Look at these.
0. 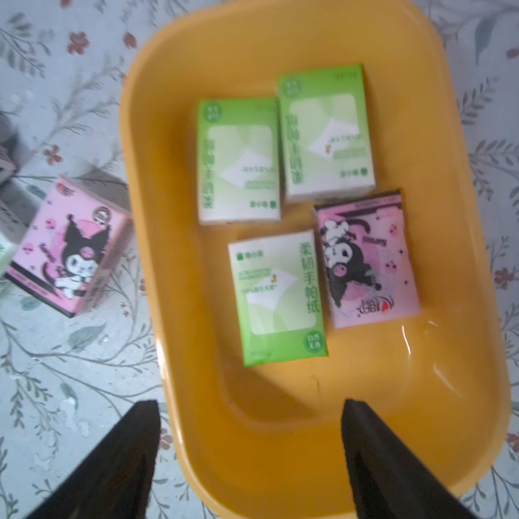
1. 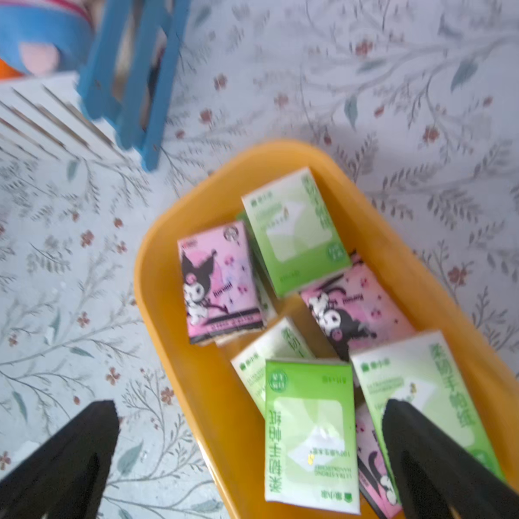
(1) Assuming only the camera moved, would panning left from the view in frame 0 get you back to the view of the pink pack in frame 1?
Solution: No.
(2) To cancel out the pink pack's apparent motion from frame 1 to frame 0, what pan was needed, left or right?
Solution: Right.
